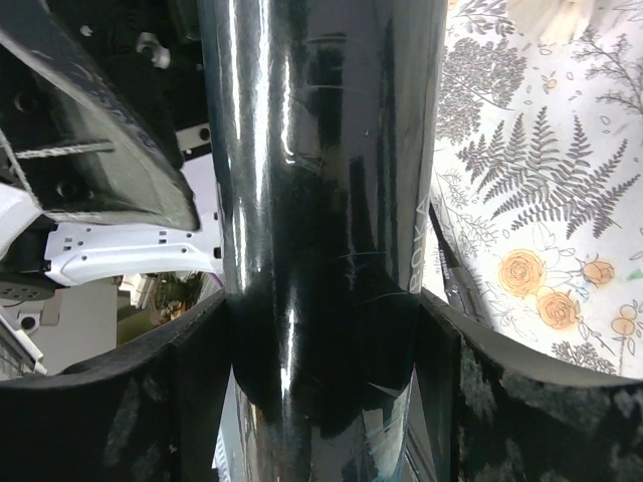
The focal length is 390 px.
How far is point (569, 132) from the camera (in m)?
0.31
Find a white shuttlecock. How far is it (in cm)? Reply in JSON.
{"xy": [548, 20], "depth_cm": 33.5}
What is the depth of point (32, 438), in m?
0.05
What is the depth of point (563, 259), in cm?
29.6
